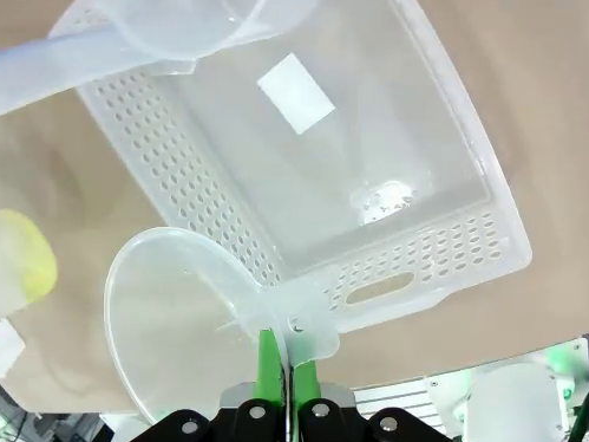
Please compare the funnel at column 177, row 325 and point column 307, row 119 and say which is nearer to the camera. funnel at column 177, row 325
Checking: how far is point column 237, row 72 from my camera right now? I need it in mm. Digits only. 310
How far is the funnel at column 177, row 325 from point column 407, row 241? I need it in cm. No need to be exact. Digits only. 20
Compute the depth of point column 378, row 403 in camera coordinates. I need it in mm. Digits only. 617
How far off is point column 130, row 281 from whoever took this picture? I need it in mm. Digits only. 174
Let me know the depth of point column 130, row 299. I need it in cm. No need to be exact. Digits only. 18
